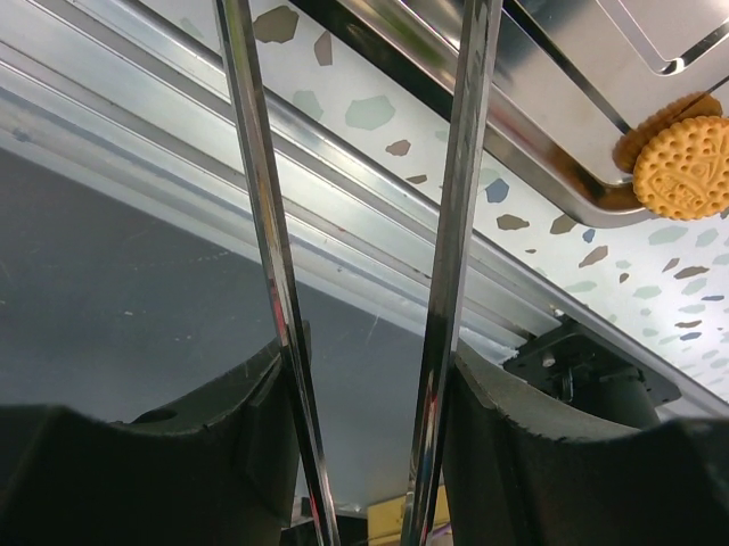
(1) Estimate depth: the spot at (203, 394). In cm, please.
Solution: 8.7 centimeters
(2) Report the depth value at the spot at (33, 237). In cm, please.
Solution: 22.4 centimeters
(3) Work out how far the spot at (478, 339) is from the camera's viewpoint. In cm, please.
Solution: 33.1 centimeters
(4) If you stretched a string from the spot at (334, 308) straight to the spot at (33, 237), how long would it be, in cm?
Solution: 16.5 centimeters
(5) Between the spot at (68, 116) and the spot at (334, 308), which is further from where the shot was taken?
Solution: The spot at (334, 308)
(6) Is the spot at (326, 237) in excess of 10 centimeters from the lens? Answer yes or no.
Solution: Yes
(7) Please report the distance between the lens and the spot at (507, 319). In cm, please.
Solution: 31.5 centimeters
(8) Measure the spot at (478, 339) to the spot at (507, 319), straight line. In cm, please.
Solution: 2.8 centimeters
